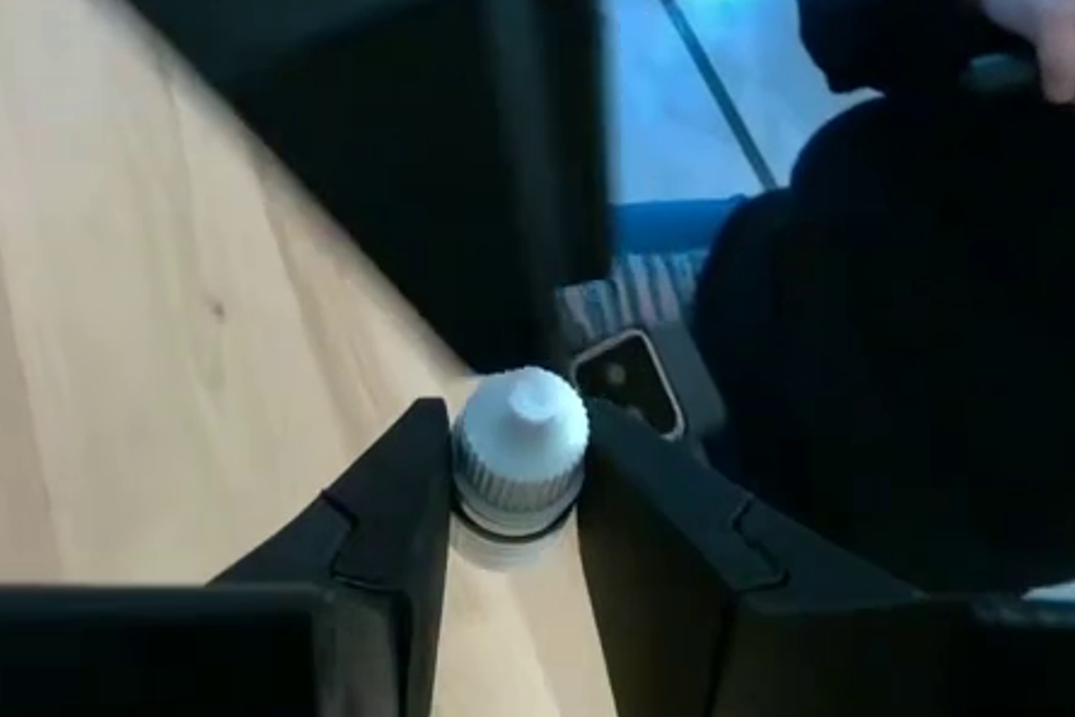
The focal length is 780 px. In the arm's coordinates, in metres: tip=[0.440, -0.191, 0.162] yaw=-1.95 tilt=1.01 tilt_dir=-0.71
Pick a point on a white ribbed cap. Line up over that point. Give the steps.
White ribbed cap: at (518, 442)
Where the gripper would land: (222, 631)
Gap right in the image ≈ -0.010 m (as if seen from straight overhead; perspective puts the point's pixel right of the landing spot)
Gap up in the image ≈ -0.010 m (as if seen from straight overhead; perspective puts the point's pixel above the landing spot)
Image right, in the arm's axes = (cos(yaw), sin(yaw)) = (cos(-1.95), sin(-1.95)) = (-0.370, -0.929)
Image up, in the arm's axes = (-sin(yaw), cos(yaw)) = (0.929, -0.370)
Move = gap right × image right + gap up × image up = -0.010 × (-0.370, -0.929) + (-0.010) × (0.929, -0.370) = (-0.006, 0.013) m
Target = tip + move = (0.440, -0.191) + (-0.006, 0.013) = (0.434, -0.178) m
Distance to move = √((-0.006)² + 0.013²) = 0.014 m
Lined up before moving (within 0.02 m)? 0.014 < 0.02, so yes
